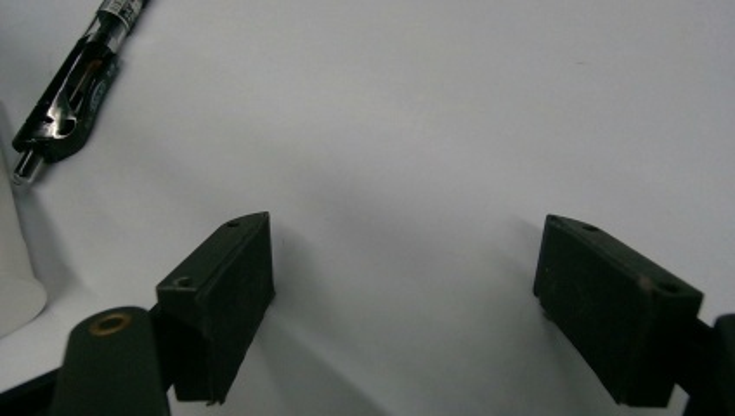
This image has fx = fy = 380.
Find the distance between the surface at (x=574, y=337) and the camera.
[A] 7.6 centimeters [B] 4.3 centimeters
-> [A] 7.6 centimeters
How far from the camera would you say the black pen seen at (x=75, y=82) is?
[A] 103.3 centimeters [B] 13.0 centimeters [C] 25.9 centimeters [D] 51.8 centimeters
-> [B] 13.0 centimeters
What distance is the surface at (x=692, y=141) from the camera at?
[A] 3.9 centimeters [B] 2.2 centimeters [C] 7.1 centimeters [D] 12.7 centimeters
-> [D] 12.7 centimeters
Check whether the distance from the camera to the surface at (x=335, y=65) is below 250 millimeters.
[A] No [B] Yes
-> [B] Yes
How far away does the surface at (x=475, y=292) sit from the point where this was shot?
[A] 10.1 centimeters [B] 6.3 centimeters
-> [A] 10.1 centimeters
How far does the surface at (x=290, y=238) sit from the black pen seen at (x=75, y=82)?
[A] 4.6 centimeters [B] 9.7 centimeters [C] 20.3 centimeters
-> [B] 9.7 centimeters
